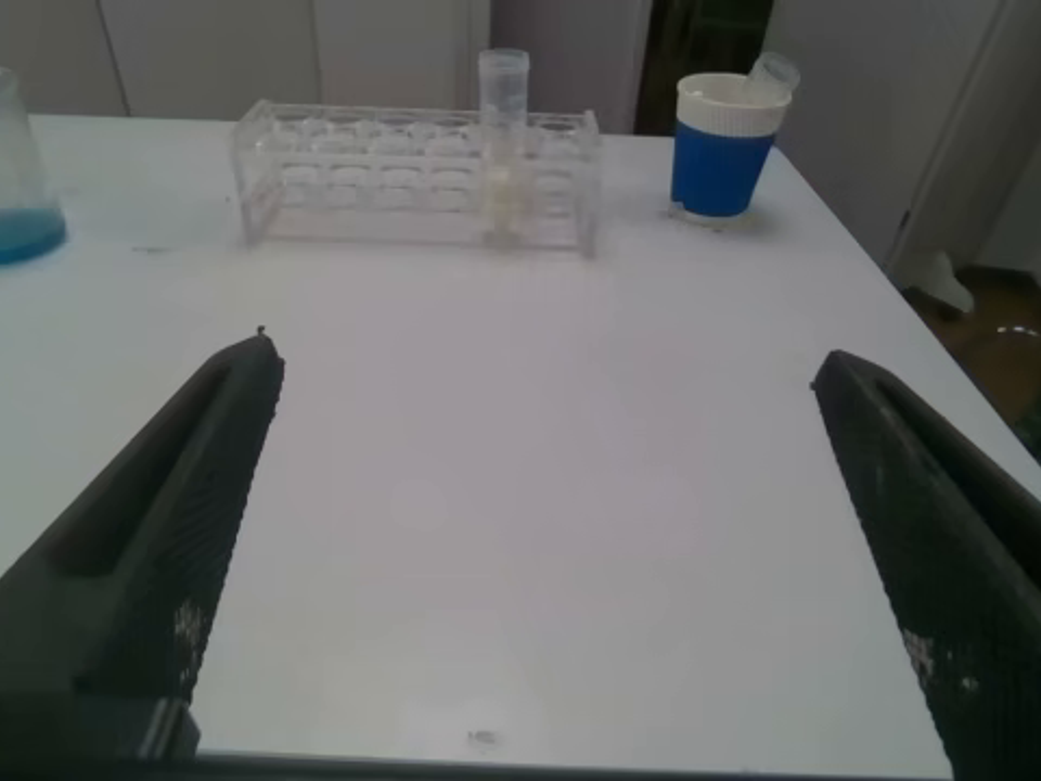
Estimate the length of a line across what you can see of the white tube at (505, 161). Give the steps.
Physical size: about 11.9 cm
Opposite edges: (503, 50), (507, 241)
Size in pixels = sqrt((507 - 503)^2 + (241 - 50)^2) = 191 px
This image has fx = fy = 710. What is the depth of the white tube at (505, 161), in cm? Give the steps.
Distance from the camera = focal length * physical size / size in pixels = 710 * 11.9 / 191 = 44.2 cm
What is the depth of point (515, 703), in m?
0.245
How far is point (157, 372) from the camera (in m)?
0.375
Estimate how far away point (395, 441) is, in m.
0.340
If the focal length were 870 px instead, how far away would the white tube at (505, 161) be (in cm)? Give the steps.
Distance from the camera = focal length * physical size / size in pixels = 870 * 11.9 / 191 = 54.2 cm
